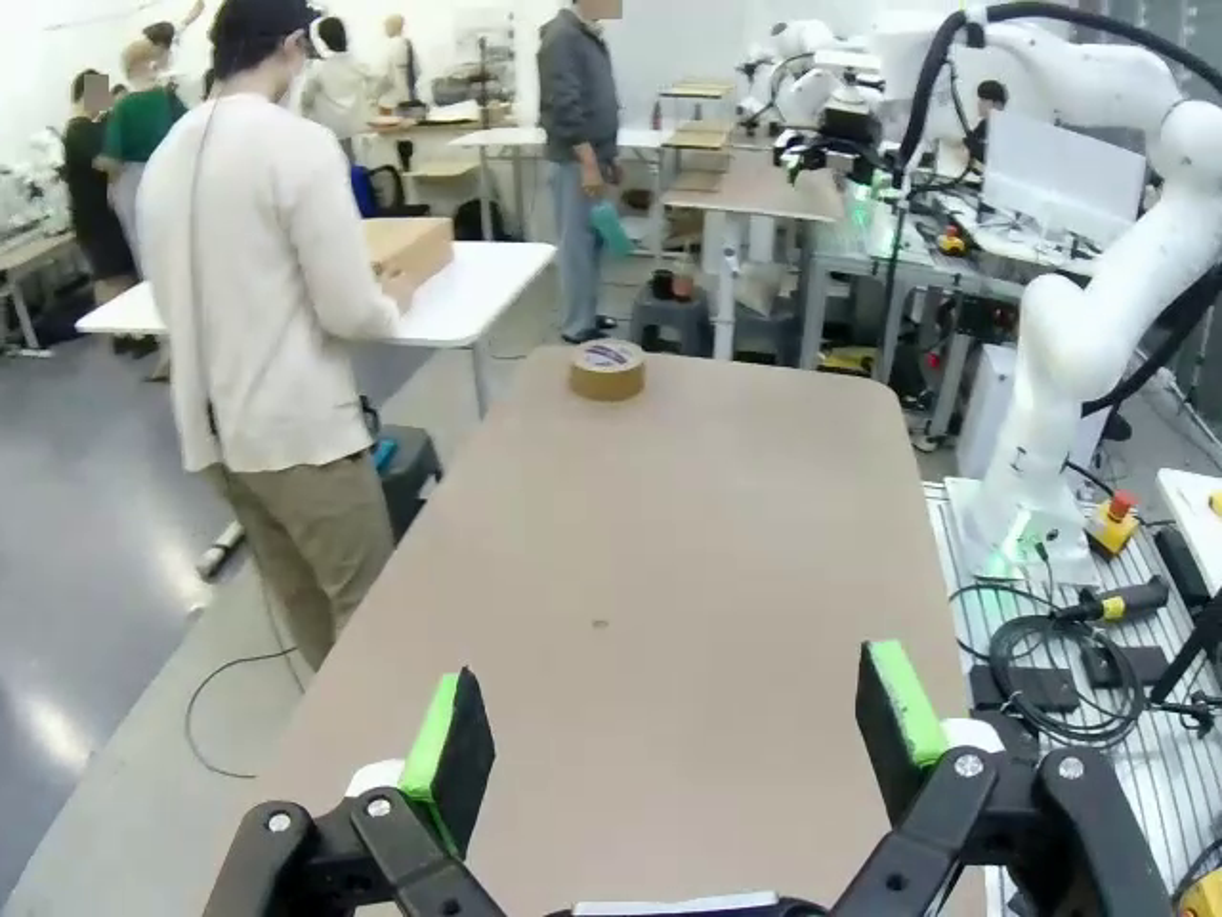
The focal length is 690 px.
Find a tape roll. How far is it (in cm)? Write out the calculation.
Location: (606, 369)
Endpoints: (569, 369), (644, 369)
Size in the image = 644 - 569 = 75 px
Physical size ≈ 10.7 cm
Distance = focal length · physical size / size in the image = 690 · 10.7 / 75 = 98.4 cm
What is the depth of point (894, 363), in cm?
259.3
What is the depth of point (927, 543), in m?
0.73
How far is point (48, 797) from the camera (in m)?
1.20
